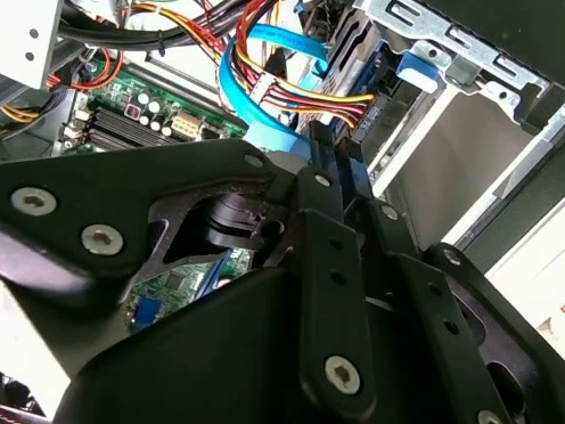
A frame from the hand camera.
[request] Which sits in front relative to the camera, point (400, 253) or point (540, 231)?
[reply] In the depth comparison of point (400, 253) and point (540, 231), the closer one is point (400, 253).
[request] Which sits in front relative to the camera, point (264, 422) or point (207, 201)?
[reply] In the depth comparison of point (264, 422) and point (207, 201), the closer one is point (264, 422).
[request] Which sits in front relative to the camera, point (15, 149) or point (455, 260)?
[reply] In the depth comparison of point (15, 149) and point (455, 260), the closer one is point (455, 260).
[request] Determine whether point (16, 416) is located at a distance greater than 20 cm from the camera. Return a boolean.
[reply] True
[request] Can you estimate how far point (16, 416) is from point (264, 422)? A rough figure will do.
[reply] The real-world distance between point (264, 422) and point (16, 416) is approximately 37 cm.
